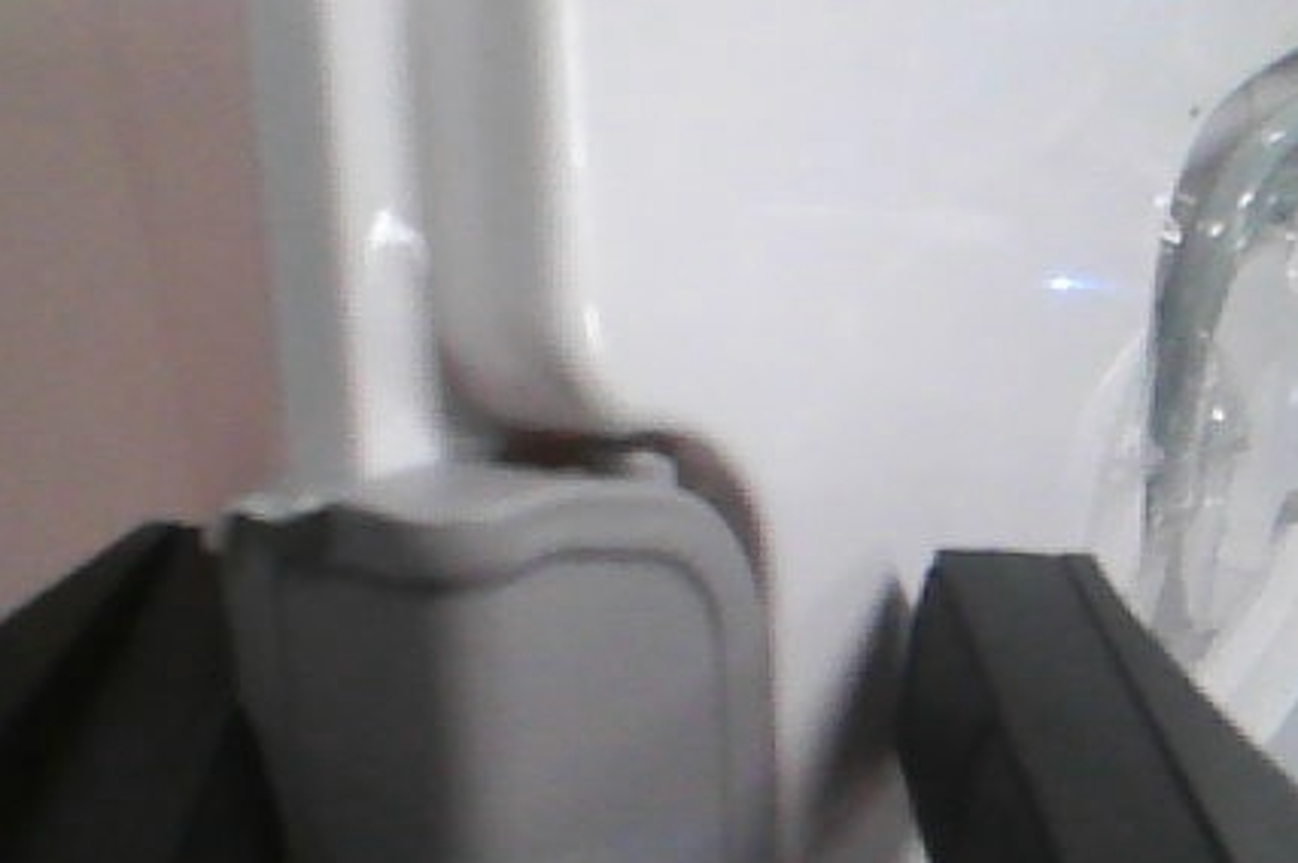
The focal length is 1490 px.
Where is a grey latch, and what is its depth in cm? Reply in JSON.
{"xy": [512, 785], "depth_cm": 8.5}
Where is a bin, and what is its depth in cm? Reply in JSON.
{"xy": [876, 110], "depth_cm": 11.0}
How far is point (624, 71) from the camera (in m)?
0.09
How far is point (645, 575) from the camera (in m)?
0.09
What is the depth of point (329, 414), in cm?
9.1
